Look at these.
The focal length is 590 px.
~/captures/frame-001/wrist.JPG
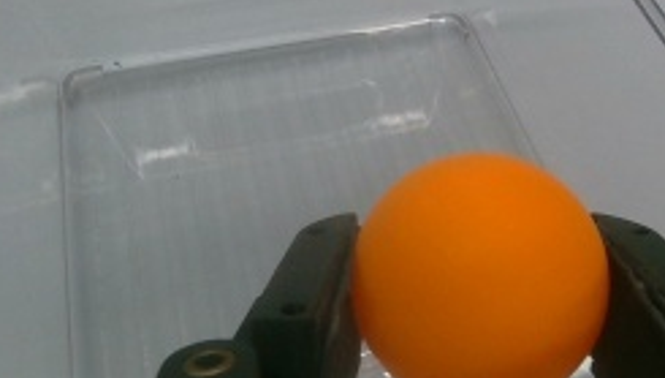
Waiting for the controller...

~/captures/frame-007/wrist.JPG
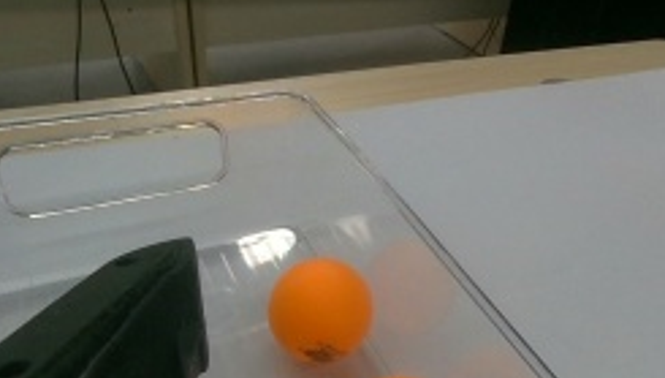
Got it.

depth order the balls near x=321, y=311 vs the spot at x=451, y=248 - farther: spot at x=451, y=248
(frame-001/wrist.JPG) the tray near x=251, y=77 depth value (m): 0.226
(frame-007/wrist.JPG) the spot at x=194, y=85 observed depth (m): 1.573
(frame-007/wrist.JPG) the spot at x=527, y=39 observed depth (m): 1.441
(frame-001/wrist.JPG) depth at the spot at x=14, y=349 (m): 0.174
